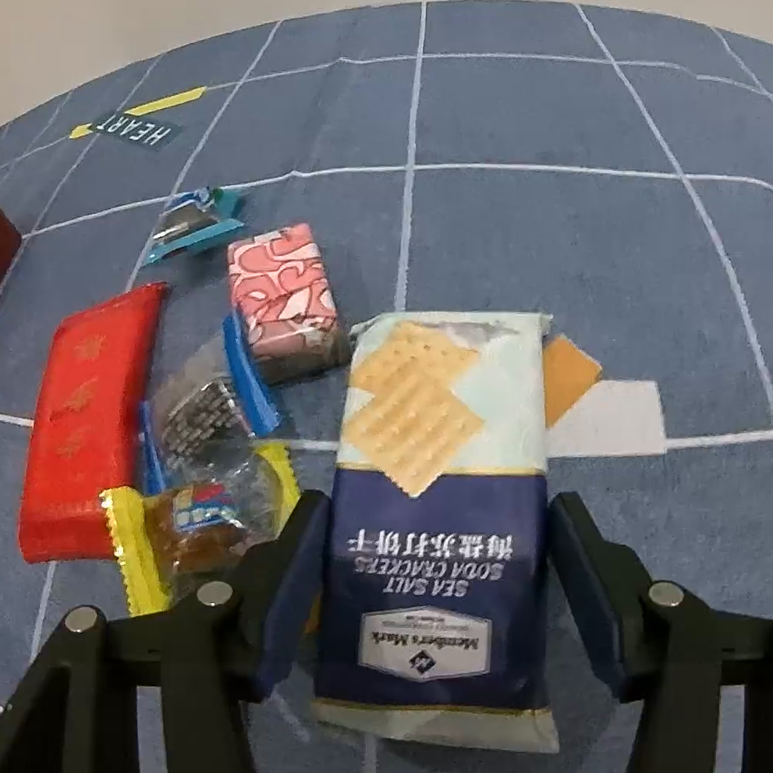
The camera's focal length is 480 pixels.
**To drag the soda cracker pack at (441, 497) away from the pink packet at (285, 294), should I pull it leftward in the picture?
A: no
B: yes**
A

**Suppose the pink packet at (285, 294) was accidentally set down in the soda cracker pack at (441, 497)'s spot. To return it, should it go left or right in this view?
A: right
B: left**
B

